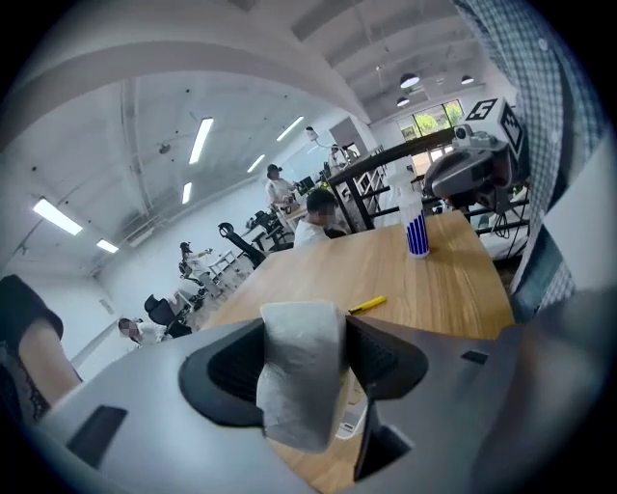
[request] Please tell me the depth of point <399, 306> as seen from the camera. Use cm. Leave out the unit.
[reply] 29.1
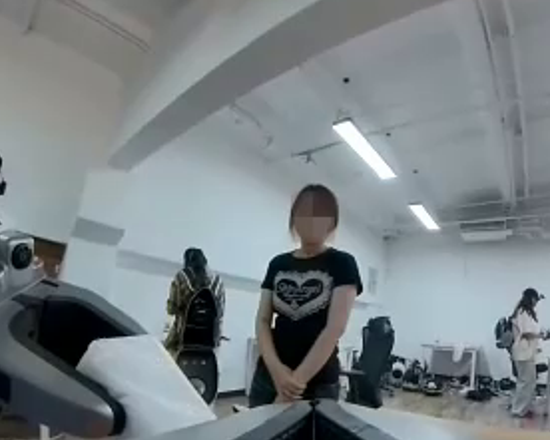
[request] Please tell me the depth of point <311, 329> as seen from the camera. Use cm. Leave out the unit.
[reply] 105.4
